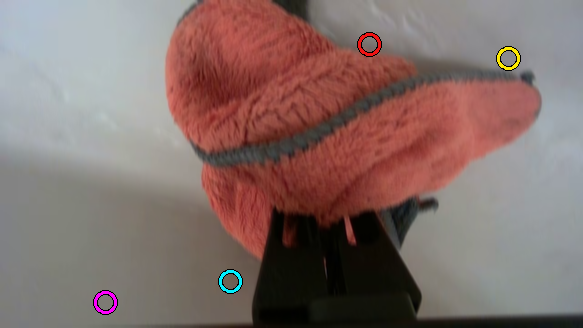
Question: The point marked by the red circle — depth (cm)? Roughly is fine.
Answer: 16cm

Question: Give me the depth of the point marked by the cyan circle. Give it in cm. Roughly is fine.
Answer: 18cm

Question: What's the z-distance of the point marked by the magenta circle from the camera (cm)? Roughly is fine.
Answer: 15cm

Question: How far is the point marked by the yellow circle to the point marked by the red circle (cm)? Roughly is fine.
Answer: 8cm

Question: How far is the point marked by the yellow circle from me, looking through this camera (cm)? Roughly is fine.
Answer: 16cm

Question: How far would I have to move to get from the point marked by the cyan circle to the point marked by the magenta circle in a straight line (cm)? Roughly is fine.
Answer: 6cm

